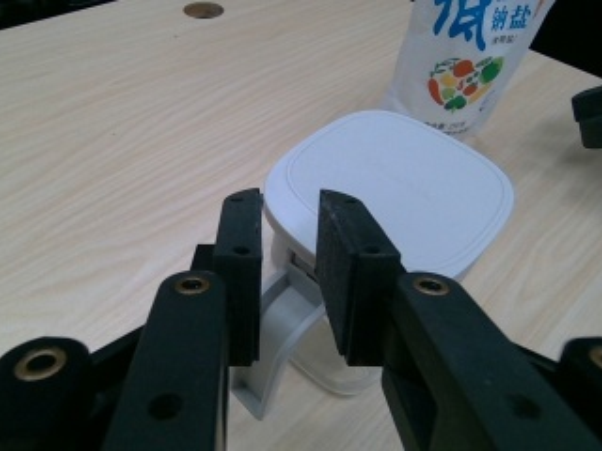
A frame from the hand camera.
Depth order question: does point (x=281, y=68) come after point (x=74, y=126) going away from the camera? yes
Would point (x=179, y=46) be more than 20 centimetres from the camera in this shot? yes
Checking: how far is point (x=74, y=77) from my camera right now? Give it in cm. Round it. Don't use digits. thirty-seven centimetres
Estimate the extra distance from the camera to point (x=285, y=36) compared with point (x=450, y=233). Give it in cm. Round it. Don't use digits. thirty-four centimetres
In the actual world, point (x=179, y=46) is how far from point (x=450, y=233)? Give it in cm. Round it. Don't use digits. forty centimetres
